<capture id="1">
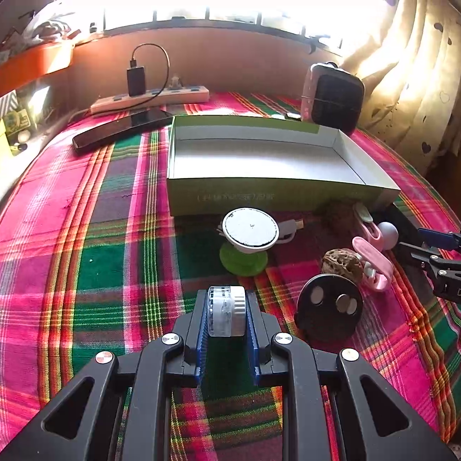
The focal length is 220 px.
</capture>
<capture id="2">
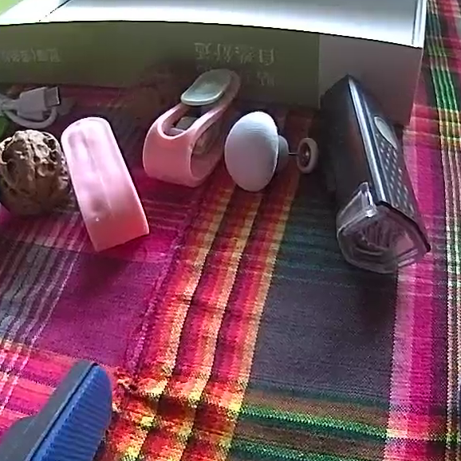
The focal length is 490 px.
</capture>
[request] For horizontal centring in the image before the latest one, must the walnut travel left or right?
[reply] left
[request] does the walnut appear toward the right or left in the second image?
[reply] left
